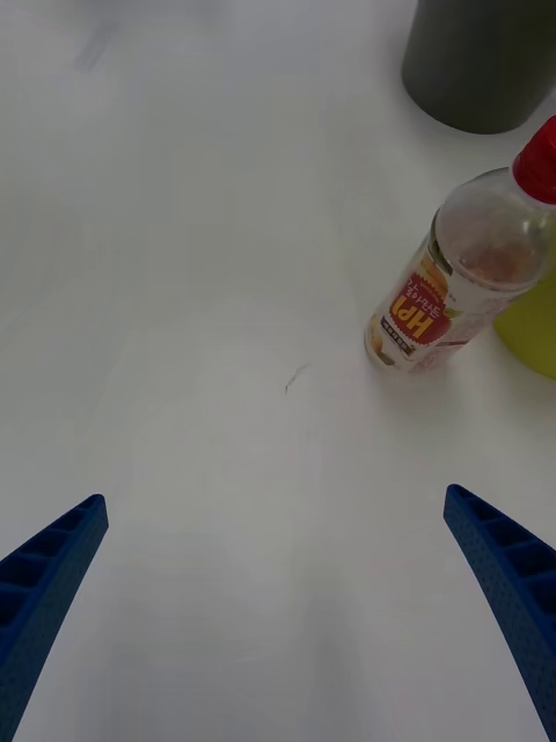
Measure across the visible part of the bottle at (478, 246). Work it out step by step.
Physical size: about 6.2 cm
Opposite edges: (434, 219), (536, 283)
Size in pixels = sqrt((536 - 434)^2 + (283 - 219)^2) = 120 px
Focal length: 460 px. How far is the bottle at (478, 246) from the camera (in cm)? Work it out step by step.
Depth = focal length * physical size / size in pixels = 460 * 6.2 / 120 = 23.8 cm
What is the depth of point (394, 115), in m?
0.48
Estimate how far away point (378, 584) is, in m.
0.31
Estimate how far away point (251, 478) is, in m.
0.32
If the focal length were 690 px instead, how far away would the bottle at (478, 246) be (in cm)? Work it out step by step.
Depth = focal length * physical size / size in pixels = 690 * 6.2 / 120 = 35.6 cm
